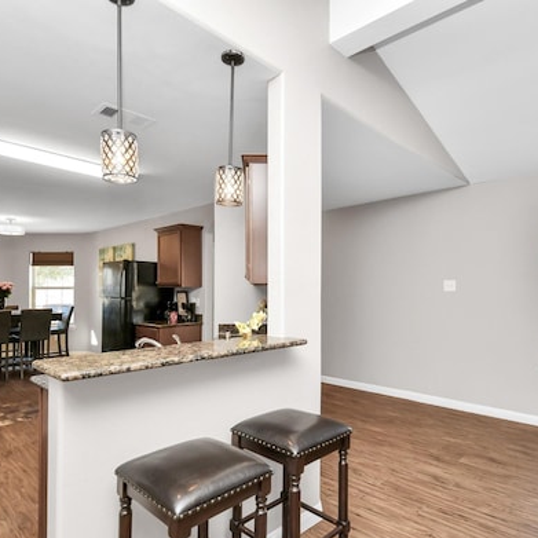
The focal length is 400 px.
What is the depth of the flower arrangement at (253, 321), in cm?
208.9
